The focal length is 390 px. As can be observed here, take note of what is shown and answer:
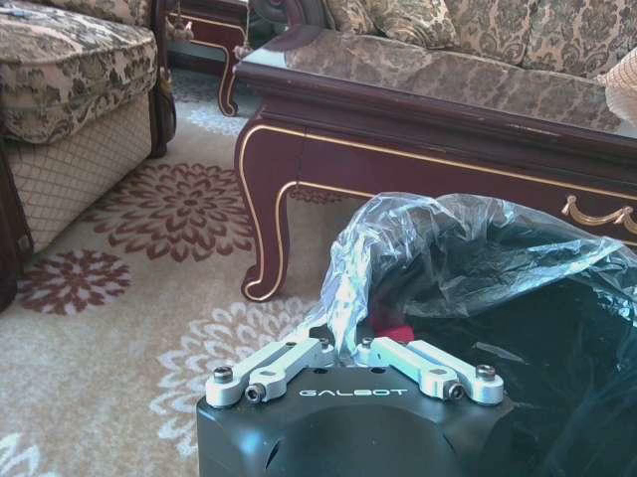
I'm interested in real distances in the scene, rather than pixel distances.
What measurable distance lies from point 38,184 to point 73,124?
5.52 inches

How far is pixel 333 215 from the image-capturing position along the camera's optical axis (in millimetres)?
1286

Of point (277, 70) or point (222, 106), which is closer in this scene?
point (277, 70)

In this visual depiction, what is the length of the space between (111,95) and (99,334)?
0.53 meters

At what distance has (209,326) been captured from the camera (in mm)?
808

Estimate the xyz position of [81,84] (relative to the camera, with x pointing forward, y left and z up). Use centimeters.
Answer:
(76.1, 46.8, 31.3)

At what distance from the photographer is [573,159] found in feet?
2.17

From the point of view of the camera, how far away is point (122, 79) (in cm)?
89.7

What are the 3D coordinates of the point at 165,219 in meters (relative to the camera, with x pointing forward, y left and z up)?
(1.095, 0.431, 0.070)

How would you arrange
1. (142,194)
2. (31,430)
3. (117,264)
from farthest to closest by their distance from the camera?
(142,194) → (117,264) → (31,430)

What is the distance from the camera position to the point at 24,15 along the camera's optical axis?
81.9cm

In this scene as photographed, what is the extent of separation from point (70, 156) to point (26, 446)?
1.943ft

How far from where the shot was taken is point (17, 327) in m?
0.72

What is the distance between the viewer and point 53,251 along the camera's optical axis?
0.91m

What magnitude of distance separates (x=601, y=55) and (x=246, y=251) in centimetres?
221.3

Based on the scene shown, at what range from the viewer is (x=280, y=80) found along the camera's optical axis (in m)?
0.59

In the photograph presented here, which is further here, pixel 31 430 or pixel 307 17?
pixel 307 17

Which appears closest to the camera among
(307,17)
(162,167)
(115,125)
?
(115,125)

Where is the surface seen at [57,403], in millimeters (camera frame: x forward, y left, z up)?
(619, 418, -255)

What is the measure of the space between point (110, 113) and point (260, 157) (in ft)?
1.83

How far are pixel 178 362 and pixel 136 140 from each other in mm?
768

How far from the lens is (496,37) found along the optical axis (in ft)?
6.75

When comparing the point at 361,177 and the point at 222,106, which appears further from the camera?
the point at 222,106
